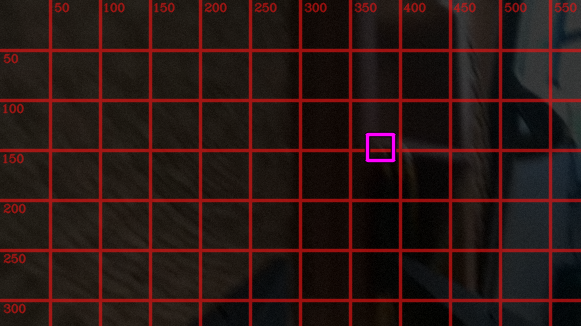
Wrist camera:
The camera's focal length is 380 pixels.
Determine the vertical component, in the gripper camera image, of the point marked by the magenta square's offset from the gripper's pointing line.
Up by 0.024 m.

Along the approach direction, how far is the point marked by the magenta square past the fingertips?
0.058 m.

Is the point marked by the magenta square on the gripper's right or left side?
Right.

